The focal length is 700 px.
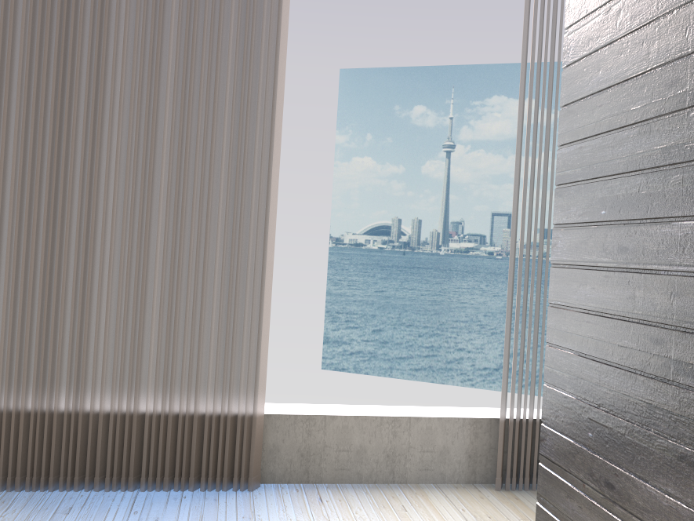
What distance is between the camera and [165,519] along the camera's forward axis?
2.24 meters

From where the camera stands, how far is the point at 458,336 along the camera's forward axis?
104 ft

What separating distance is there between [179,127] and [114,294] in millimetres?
633

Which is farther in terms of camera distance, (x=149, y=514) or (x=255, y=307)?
(x=255, y=307)

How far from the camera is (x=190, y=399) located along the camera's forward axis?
2.50 meters

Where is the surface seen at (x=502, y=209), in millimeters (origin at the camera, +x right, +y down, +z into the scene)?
(6966, -2271, 31053)

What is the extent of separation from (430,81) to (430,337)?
38.9 feet

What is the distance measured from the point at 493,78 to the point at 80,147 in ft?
101

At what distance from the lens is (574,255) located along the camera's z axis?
2075 mm

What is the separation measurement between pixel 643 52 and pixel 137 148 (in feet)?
5.42

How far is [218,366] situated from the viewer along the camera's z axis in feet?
8.23

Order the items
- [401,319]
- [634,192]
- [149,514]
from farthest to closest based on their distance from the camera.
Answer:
[401,319] → [149,514] → [634,192]

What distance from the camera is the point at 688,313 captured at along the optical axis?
5.07 feet

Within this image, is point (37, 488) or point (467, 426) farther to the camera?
point (467, 426)

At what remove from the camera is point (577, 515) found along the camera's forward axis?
1.98 meters

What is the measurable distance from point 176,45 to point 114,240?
723 mm

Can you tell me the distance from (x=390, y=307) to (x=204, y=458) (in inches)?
1199

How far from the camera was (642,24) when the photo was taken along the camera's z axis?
178 cm

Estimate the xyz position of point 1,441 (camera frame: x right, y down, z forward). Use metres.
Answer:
(-1.18, 0.62, 2.40)

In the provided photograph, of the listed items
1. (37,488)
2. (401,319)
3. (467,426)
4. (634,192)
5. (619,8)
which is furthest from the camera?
(401,319)

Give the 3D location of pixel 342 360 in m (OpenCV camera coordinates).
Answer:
(-0.22, 4.82, 33.66)

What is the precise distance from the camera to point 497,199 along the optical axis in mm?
31138

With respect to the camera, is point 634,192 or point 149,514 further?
point 149,514
